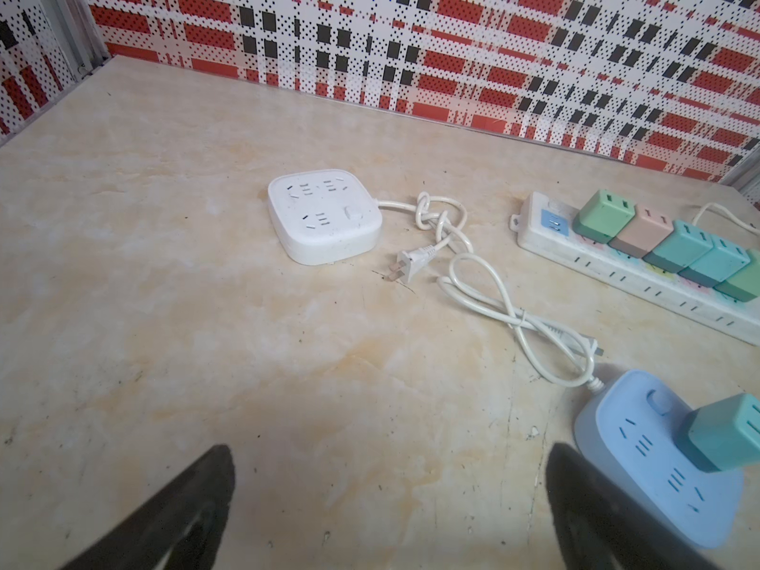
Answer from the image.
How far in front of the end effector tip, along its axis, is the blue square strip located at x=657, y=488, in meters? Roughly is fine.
0.07 meters from the fingertips.
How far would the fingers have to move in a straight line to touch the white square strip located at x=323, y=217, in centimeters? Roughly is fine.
About 24 centimeters from the white square strip located at x=323, y=217.
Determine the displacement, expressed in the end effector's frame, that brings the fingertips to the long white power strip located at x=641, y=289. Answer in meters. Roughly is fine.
The hand-frame displacement from the fingertips to the long white power strip located at x=641, y=289 is 0.29 meters right, 0.09 meters down and 0.26 meters forward.
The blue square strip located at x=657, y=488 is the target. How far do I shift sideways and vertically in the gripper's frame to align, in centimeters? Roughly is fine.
To line the gripper up with the blue square strip located at x=657, y=488 in its own frame, it should move 18 centimeters right and 13 centimeters down.
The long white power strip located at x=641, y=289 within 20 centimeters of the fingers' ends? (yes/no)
no
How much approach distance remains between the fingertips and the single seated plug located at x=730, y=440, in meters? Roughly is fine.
It's 0.08 meters.
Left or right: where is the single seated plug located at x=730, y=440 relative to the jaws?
It's right for the single seated plug located at x=730, y=440.
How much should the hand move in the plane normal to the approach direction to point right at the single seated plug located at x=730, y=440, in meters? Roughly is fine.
The sideways and vertical offset from the gripper's axis to the single seated plug located at x=730, y=440 is 0.22 meters right and 0.09 meters down.
